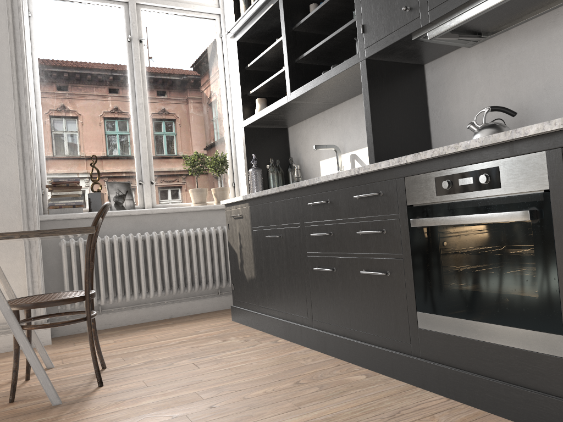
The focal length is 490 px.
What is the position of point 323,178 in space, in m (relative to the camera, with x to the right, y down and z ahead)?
(0.21, -0.19, 2.51)

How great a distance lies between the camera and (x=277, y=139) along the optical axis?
406 centimetres

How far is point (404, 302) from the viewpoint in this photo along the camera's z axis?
206 cm

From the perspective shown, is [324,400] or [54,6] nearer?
[324,400]

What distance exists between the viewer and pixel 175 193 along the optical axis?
4.54 m

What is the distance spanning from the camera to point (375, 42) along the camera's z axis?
2428mm

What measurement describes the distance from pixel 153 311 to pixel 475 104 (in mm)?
3006

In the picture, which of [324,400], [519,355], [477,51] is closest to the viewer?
[519,355]

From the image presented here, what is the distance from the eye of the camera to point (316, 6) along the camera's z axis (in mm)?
3223

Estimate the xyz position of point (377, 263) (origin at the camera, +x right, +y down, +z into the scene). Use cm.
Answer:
(44, 22, 221)

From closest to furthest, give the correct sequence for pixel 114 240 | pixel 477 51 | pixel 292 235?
pixel 477 51 → pixel 292 235 → pixel 114 240

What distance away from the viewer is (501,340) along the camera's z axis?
5.42 ft

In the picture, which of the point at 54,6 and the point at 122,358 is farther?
the point at 54,6

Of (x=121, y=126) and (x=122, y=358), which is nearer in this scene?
(x=122, y=358)

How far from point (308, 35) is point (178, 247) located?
6.52 ft

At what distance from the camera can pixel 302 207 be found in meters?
2.78

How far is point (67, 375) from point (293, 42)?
2.45m

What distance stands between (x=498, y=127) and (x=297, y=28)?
1.69 metres

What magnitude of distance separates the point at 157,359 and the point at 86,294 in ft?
2.14

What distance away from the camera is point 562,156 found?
142cm

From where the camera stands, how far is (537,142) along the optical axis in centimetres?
149

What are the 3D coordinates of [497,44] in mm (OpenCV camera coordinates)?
(1010, -801, 2282)

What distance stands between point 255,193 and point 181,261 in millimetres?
1216
